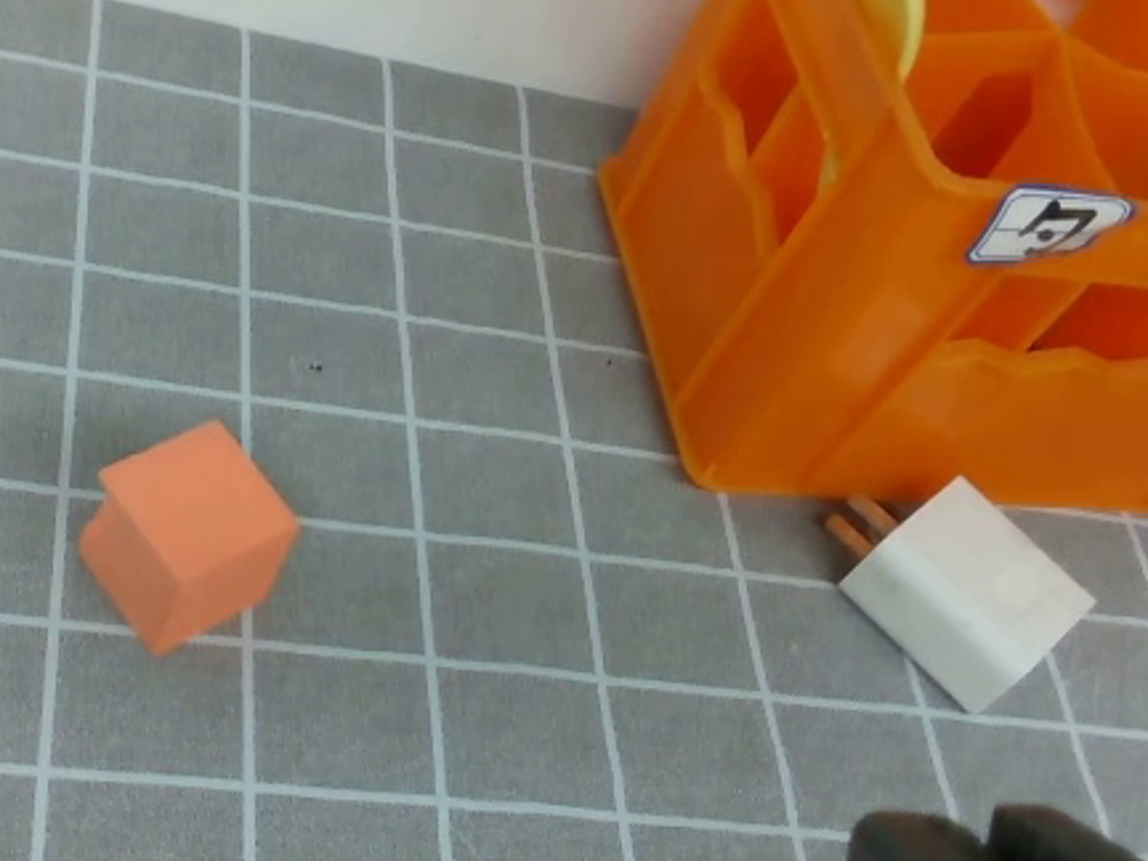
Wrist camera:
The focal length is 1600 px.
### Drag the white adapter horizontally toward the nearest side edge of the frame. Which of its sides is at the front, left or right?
right

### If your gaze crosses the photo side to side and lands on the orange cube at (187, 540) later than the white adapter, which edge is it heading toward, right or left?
left

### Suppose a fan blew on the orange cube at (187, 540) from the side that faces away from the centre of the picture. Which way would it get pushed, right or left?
right

